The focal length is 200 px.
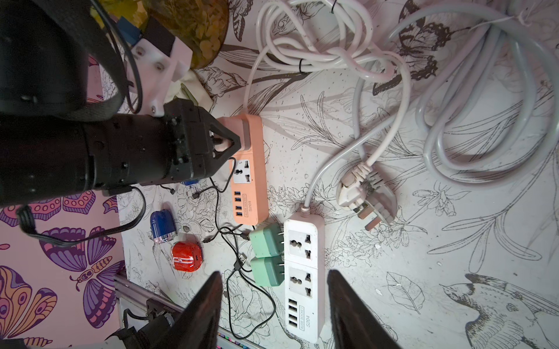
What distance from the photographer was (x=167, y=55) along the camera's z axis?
193mm

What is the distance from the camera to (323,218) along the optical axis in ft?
0.90

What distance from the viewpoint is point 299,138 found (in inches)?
11.11

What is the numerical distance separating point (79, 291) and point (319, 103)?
2.764 ft

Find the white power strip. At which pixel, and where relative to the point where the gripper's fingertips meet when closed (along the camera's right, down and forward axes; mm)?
[303, 230], offset (38, 22, 163)

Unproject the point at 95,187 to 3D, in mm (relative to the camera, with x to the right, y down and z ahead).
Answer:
(-129, 11, 142)

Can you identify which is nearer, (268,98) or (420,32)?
(420,32)

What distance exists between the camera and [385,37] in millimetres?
218

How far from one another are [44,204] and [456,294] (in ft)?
2.92

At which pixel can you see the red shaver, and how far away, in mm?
[185,256], 399 mm

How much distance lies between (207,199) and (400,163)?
1.085 ft

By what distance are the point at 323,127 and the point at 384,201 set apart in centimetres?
11.3

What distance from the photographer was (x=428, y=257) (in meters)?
0.22

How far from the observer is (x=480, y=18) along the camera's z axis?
16.9cm

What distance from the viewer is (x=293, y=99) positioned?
282mm

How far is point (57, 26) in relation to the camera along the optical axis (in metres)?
0.09

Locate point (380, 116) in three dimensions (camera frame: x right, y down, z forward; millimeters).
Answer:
(124, -60, 229)

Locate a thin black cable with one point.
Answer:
[217,205]

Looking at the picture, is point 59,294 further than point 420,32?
Yes

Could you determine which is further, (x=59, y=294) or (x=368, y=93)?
(x=59, y=294)
